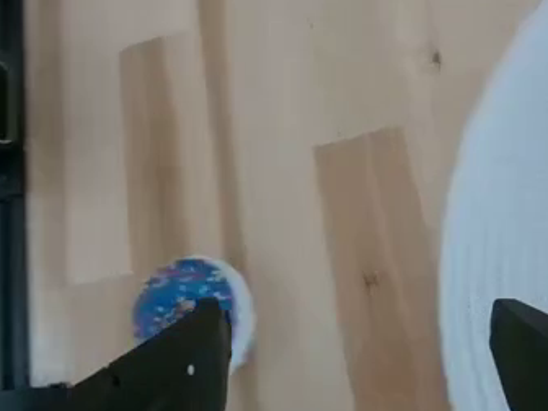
**Question:** Where along the depth axis is point [527, 198], counting from the camera in inches?
**Answer:** 7.2 inches

**Question:** Give me the range from the camera to point [70, 193]. Answer in inches.
**Answer:** 9.9 inches

**Question:** What distance separates point [279, 193] from the camera in inches?
**Answer:** 8.6 inches

**Question:** What's the distance to point [535, 385] from the camera position in inches?
**Answer:** 3.3 inches

